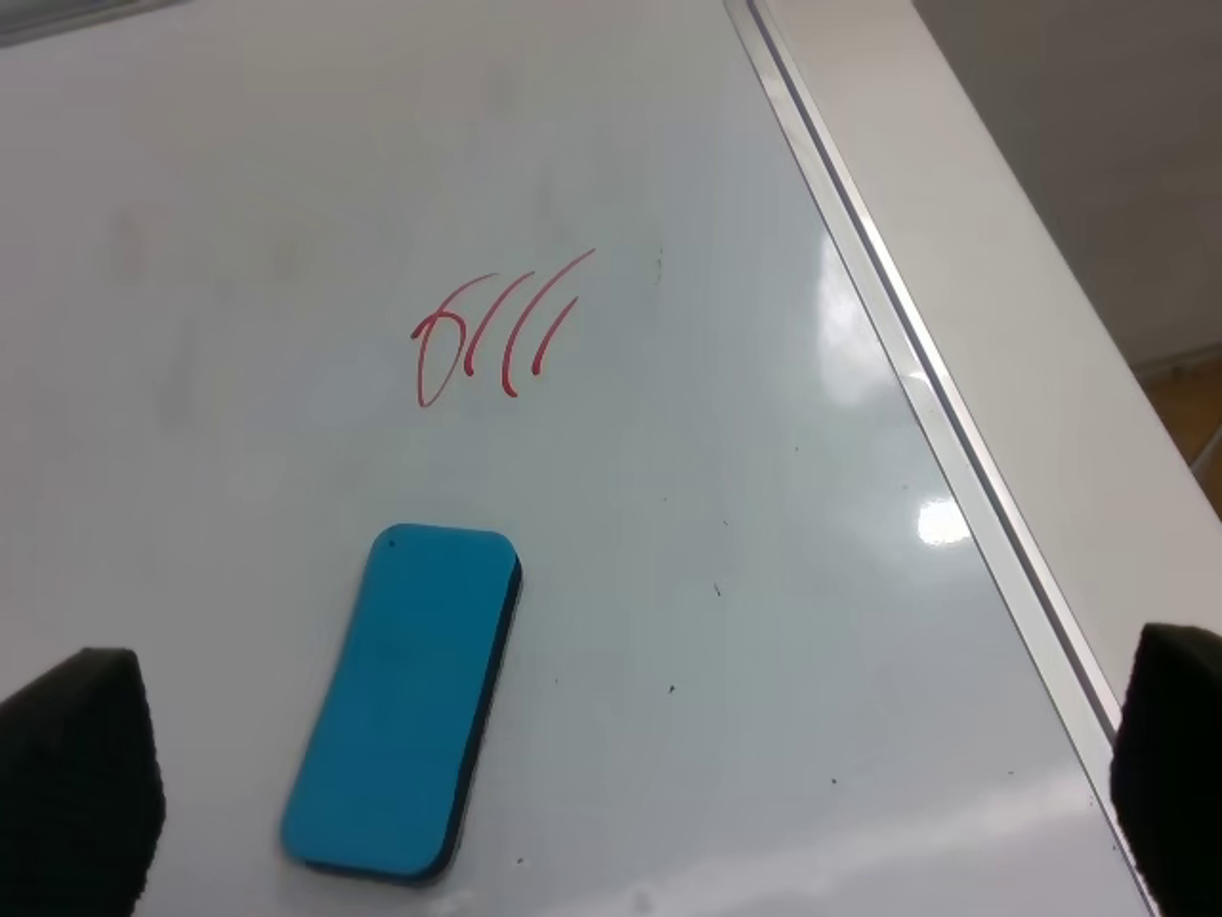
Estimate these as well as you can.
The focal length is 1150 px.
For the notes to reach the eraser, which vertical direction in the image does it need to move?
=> Down.
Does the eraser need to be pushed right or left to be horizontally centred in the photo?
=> Right.
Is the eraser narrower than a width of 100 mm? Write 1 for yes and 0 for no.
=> 1
